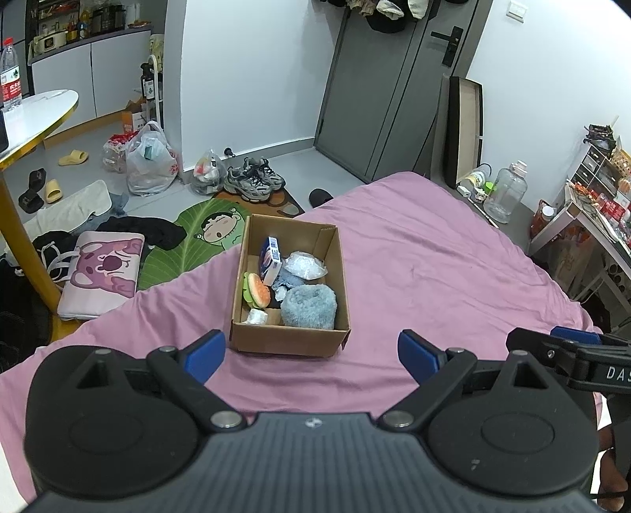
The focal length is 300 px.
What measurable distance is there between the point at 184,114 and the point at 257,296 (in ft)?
3.550

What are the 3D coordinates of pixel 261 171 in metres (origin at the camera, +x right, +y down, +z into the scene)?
(-0.241, -0.431, 1.319)

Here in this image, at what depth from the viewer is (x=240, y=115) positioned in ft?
4.248

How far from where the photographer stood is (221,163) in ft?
4.118

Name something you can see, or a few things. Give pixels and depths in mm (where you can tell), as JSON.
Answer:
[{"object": "open brown cardboard box", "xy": [290, 335], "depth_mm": 361}, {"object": "fluffy pale-blue plush", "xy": [309, 307], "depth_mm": 385}, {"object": "small white roll", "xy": [255, 317]}, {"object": "blue-and-white packet", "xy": [272, 258], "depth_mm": 439}, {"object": "crinkled clear plastic bag", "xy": [305, 266]}, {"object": "pink bedsheet", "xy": [434, 268], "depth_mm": 587}]

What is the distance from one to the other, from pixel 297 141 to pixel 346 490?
182.4 cm

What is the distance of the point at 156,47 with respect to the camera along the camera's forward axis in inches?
39.76

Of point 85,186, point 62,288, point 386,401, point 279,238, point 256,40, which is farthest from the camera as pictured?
point 85,186

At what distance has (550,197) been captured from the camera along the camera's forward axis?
914 mm

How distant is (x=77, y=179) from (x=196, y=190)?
2.566ft

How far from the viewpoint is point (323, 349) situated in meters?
0.393

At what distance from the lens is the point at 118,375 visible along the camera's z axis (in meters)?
0.067

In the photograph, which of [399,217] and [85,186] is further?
[85,186]

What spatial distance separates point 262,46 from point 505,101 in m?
1.104

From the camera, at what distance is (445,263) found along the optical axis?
60.2 centimetres

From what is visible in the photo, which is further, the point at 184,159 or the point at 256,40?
the point at 184,159

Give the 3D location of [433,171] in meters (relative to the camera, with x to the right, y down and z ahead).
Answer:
(0.408, -0.310, 0.903)

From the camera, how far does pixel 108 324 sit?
0.370 meters
